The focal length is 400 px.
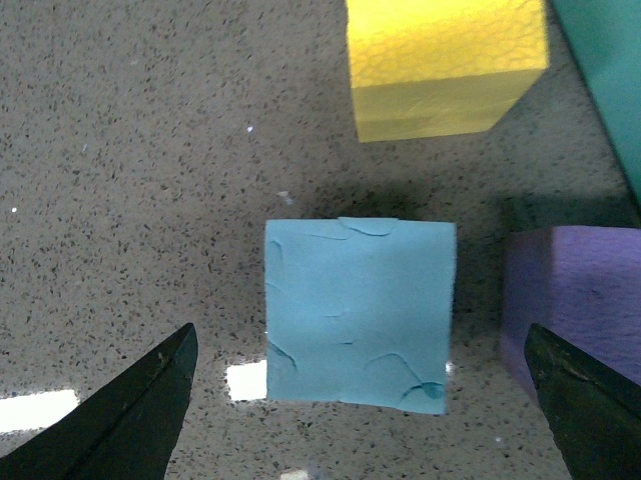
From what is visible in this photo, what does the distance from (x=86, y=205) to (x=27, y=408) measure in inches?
4.24

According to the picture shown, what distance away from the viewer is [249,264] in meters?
0.187

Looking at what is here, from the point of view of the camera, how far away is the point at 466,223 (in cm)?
17.4

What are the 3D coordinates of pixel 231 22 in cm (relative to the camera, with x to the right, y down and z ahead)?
(-4.3, -10.7, 19.1)

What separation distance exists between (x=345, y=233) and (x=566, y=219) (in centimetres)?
10.6

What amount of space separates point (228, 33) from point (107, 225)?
0.111 m

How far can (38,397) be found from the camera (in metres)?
0.199

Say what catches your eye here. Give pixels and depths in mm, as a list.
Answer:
- yellow cube (446,66): 116 mm

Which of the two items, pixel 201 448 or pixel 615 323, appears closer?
pixel 615 323

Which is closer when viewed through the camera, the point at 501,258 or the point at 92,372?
the point at 501,258

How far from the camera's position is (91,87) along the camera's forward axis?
0.199 m

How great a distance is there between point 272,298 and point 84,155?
0.140 m

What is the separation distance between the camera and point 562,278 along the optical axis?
11.5cm

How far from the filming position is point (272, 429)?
184mm

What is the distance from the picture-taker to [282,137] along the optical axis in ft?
0.611

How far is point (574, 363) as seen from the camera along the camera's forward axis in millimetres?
83

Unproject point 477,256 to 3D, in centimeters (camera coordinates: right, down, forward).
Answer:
(6.8, 0.5, 17.3)

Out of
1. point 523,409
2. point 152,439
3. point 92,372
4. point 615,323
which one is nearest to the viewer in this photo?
point 152,439
